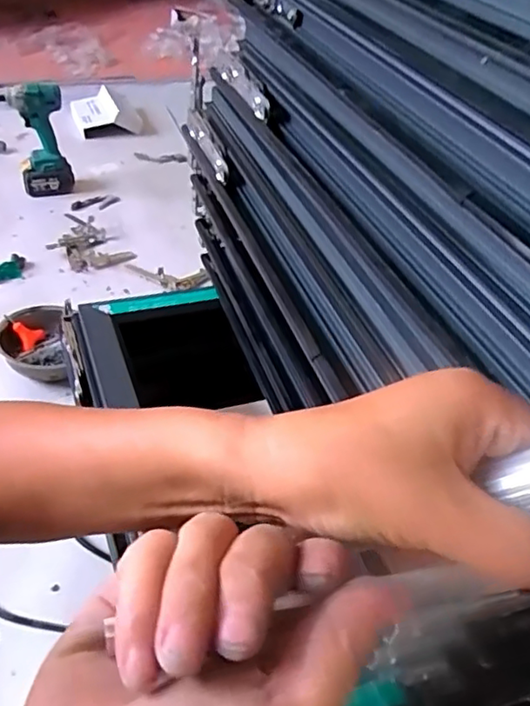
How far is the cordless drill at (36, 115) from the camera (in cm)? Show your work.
Edge pixels: (31, 82), (49, 196)
Physical size ≈ 27.7 cm
Apparent size = √((49 - 31)² + (196 - 82)²) = 115 px
Focal length ≈ 610 px
Depth = focal length × physical size / apparent size = 610 × 27.7 / 115 = 146.9 cm
